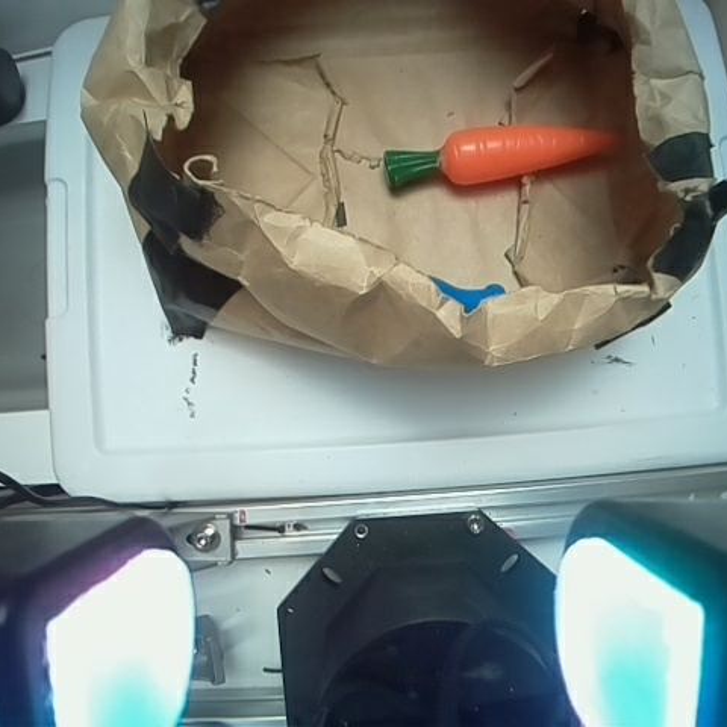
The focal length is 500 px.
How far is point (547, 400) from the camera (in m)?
0.277
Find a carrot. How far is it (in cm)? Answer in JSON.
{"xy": [482, 155], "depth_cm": 26.7}
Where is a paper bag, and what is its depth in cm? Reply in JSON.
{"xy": [243, 120], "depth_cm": 28.5}
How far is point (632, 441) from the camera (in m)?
0.276
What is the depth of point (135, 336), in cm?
28.0
